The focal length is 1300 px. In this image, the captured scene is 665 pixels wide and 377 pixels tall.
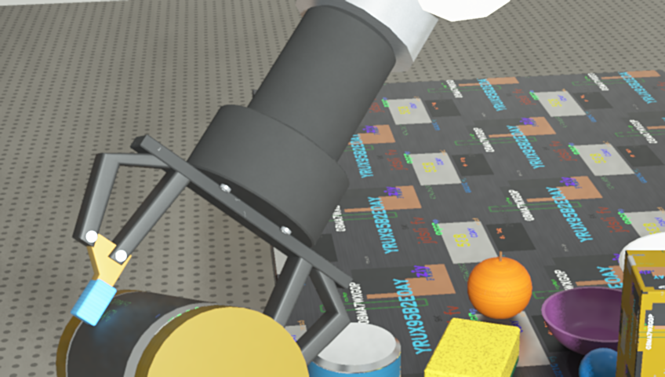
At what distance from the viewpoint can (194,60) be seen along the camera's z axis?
4502 millimetres

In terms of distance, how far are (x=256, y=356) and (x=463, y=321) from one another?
2.430 ft

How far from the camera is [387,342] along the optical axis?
1018 millimetres

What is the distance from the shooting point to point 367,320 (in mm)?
1279

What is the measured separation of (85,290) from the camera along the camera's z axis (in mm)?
553

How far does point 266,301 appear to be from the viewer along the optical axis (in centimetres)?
285.8

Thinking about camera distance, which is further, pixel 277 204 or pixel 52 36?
pixel 52 36

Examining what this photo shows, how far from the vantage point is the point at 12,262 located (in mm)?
3062

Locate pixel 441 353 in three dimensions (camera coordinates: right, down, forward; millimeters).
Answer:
(97, 145, 1150)

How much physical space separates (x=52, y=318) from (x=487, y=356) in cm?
182.5

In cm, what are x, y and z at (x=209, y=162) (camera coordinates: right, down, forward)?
(-5.3, -1.1, 55.8)

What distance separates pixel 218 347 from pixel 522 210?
1.08 meters

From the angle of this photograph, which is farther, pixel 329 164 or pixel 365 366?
pixel 365 366

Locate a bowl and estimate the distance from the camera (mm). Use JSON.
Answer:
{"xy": [584, 317], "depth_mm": 1258}

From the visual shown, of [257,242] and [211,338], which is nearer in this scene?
[211,338]

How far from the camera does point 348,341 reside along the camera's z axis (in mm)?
1022

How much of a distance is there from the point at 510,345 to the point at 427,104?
74.9cm

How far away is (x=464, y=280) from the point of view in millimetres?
1356
